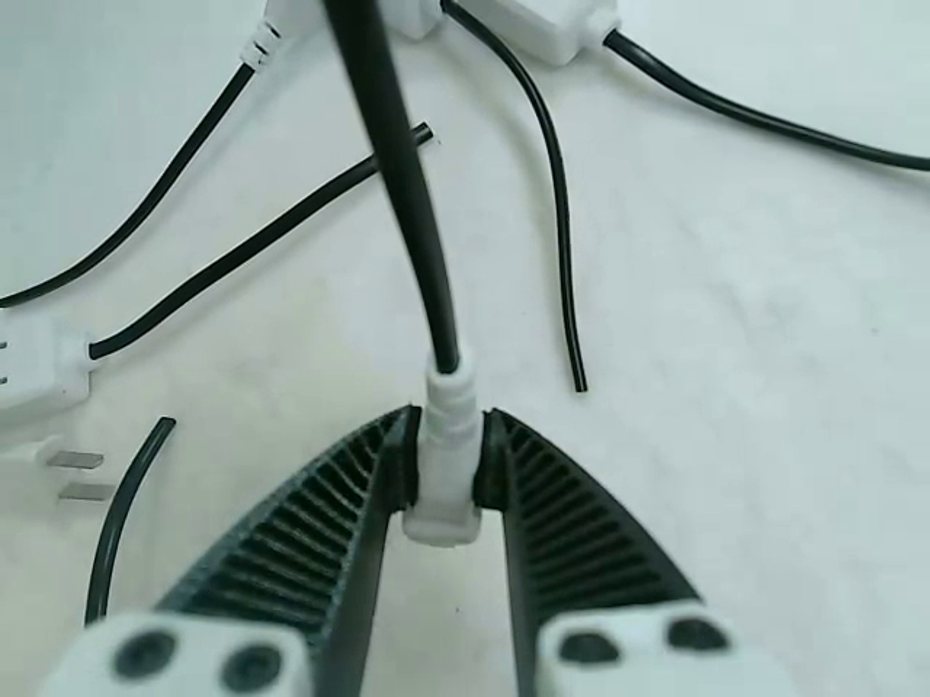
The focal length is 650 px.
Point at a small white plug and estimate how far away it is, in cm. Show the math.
Location: (442, 479)
Endpoints: (417, 443), (479, 445)
Apparent span = sqrt((479 - 417)**2 + (445 - 443)**2) = 62 px
Actual span ~ 1.2 cm
Depth = focal length * actual span / apparent span = 650 * 1.2 / 62 = 12.6 cm
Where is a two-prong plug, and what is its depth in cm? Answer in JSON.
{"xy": [21, 477], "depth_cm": 19.7}
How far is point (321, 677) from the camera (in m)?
0.077
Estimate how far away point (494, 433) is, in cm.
12.9
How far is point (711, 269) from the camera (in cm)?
17.9
